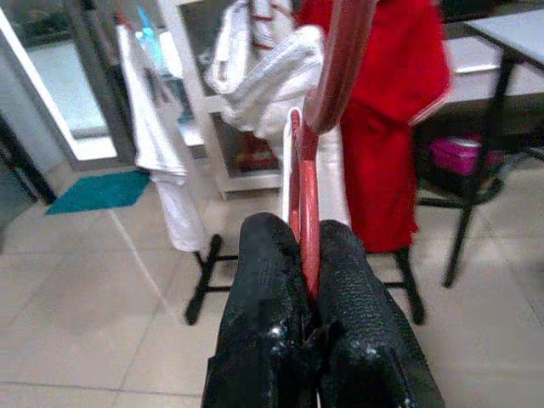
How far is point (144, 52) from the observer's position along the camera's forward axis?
0.664 metres

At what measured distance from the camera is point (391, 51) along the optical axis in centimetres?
55.4

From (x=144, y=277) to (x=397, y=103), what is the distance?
99.2 cm

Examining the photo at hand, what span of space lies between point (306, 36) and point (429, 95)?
22.0 cm

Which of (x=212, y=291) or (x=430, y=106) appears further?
(x=212, y=291)

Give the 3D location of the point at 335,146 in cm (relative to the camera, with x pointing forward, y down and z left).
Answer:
(61.4, -9.3, -11.7)

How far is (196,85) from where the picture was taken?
1197 mm

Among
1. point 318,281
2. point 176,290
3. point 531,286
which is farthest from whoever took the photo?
point 176,290

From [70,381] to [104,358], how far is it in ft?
0.303

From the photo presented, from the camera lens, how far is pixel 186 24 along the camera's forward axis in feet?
3.630

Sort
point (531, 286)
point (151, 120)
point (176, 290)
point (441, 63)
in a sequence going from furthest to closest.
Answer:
1. point (176, 290)
2. point (531, 286)
3. point (151, 120)
4. point (441, 63)

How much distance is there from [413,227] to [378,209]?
0.129 m

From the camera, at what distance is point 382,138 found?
649 millimetres

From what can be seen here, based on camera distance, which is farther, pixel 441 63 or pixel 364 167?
pixel 364 167

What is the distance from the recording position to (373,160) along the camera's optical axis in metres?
0.680

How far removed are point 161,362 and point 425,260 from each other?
2.642 ft

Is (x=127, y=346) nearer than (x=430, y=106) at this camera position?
No

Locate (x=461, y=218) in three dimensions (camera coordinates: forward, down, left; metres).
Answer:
(0.795, 0.049, -0.448)

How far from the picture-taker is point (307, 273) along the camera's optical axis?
0.221 ft

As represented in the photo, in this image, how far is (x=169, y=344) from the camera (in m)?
0.946

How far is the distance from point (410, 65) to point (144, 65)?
0.484 meters

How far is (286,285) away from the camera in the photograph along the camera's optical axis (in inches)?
2.45

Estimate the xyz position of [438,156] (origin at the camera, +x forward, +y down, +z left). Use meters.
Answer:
(1.168, -0.142, -0.577)
